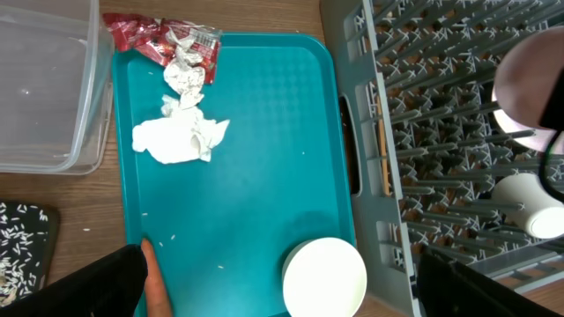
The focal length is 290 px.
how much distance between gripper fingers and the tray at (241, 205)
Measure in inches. 12.0 inches
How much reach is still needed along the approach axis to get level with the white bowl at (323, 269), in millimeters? 201 millimeters
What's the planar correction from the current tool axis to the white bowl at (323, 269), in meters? 0.053 meters right, then 0.222 meters down
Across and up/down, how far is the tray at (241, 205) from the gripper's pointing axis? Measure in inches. 2.2 inches left, then 6.3 inches down
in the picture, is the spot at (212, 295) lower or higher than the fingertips lower
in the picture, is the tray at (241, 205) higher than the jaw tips yes
